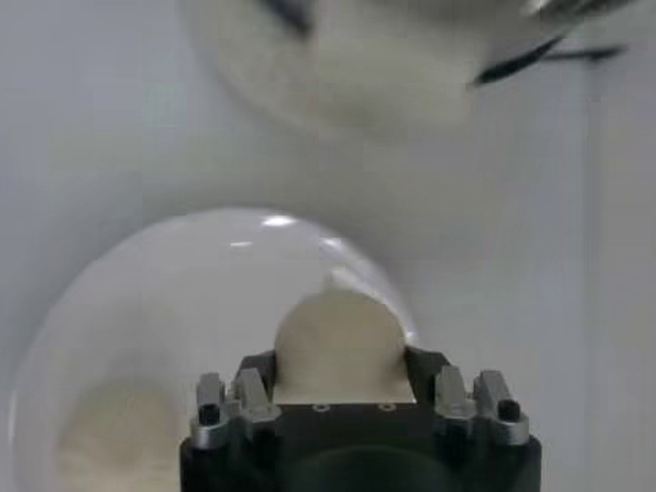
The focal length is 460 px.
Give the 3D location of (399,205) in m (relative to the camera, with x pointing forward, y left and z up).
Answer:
(0.422, -0.066, 0.037)

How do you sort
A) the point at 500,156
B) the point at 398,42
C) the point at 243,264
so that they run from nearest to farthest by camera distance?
the point at 398,42, the point at 243,264, the point at 500,156

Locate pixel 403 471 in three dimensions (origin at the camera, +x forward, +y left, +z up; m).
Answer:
(0.125, -0.021, -0.063)

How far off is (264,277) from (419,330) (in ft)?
0.506

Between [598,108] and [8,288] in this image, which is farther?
[598,108]

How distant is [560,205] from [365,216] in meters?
0.219

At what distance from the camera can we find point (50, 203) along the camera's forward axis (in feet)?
1.097

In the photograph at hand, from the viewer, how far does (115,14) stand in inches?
14.05

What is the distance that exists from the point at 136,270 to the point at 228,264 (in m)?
0.068

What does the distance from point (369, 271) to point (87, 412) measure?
23.9cm

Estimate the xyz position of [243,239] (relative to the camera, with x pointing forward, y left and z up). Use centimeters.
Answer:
(35.6, 6.6, 0.5)

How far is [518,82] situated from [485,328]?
0.253 meters

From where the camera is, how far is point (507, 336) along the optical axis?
1.470ft

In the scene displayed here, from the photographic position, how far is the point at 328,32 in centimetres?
19.9

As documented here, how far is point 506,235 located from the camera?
1.491 ft

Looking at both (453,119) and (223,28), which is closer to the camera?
(453,119)

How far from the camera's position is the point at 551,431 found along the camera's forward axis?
1.505ft

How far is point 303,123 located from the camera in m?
0.398

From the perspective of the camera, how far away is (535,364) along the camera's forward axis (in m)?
0.456

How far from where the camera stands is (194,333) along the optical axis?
0.353 meters

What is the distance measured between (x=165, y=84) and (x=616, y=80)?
18.45 inches

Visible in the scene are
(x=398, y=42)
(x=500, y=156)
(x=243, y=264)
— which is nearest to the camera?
(x=398, y=42)

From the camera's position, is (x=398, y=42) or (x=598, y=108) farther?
(x=598, y=108)
